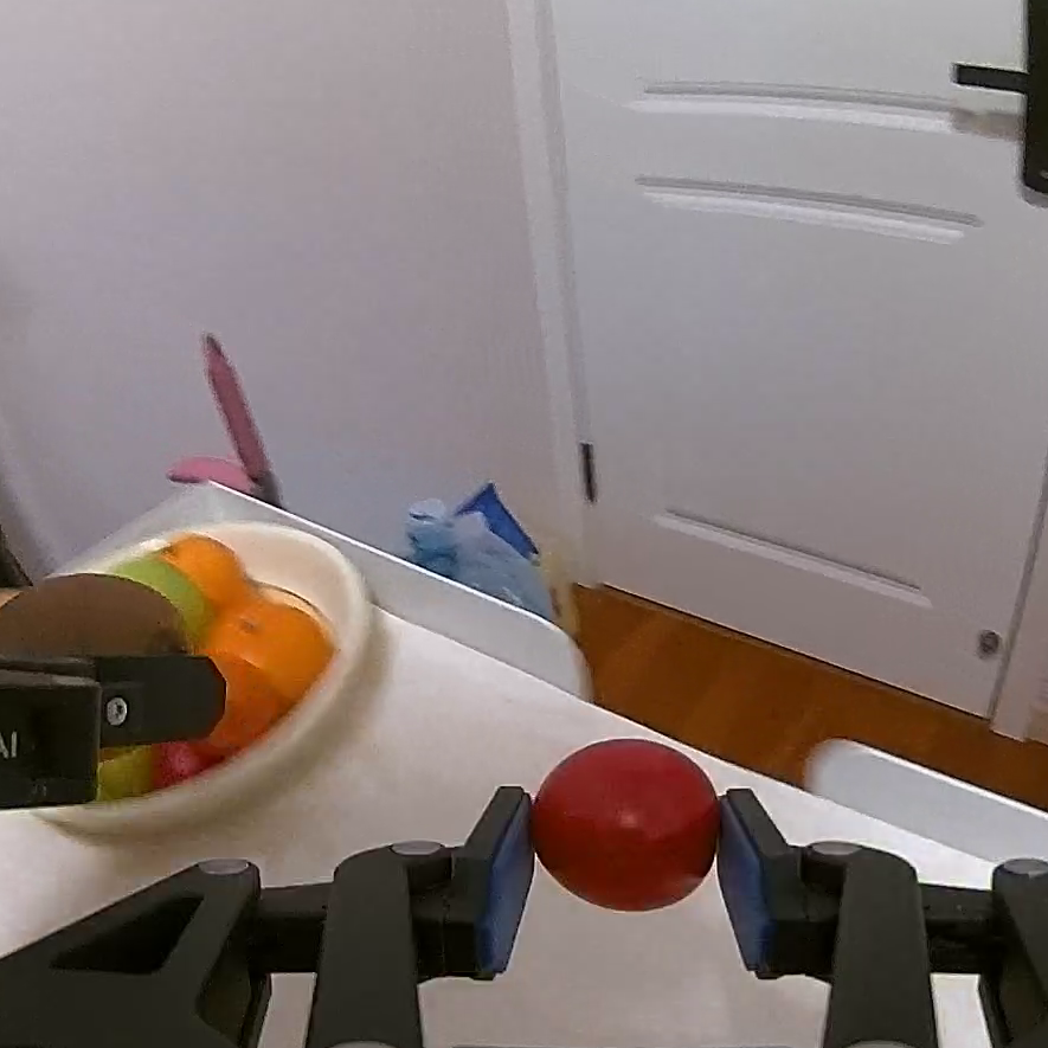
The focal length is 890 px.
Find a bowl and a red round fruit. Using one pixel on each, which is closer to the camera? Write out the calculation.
Bowl: pixel (300, 564), depth: about 42.6 cm
Red round fruit: pixel (622, 815), depth: about 12.8 cm
Compare the depths: 12.8 < 42.6
Answer: red round fruit
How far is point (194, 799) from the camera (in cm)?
29.9
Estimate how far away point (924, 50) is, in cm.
85.4
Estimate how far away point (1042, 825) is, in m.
0.263
